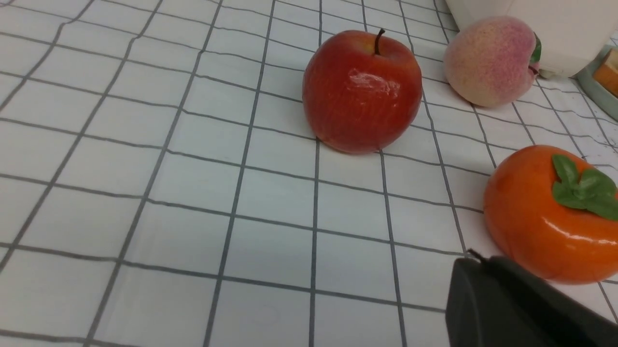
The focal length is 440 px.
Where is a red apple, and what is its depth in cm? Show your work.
Location: (361, 92)
Edge pixels: (359, 31), (364, 153)
Apparent span = √((364 − 359)² + (153 − 31)²) = 122 px
Real span ≈ 7.7 cm
Depth = focal length × real span / apparent span = 440 × 7.7 / 122 = 27.8 cm
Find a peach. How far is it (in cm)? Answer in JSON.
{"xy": [490, 60], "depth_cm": 34.7}
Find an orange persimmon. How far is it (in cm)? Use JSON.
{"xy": [545, 217], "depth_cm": 22.9}
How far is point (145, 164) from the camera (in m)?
0.246
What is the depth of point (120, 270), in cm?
19.9
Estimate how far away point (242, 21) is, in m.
0.393
